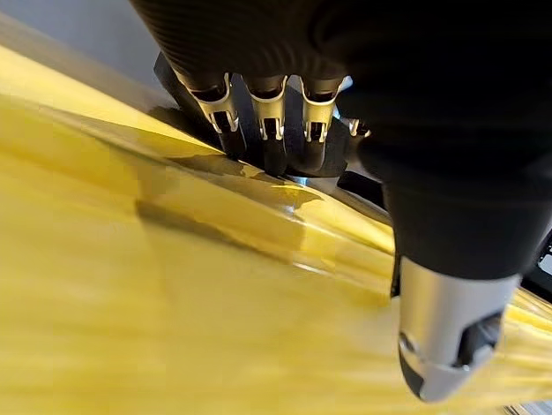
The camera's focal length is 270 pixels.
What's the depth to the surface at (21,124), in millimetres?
Depth: 76 millimetres.
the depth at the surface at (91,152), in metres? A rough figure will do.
Depth: 0.08 metres.
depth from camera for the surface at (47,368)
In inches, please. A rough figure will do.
Depth: 3 inches.
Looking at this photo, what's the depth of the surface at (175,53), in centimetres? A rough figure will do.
8 centimetres, roughly.
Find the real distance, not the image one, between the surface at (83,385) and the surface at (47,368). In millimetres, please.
About 11 millimetres apart.
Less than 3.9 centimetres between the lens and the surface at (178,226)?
No
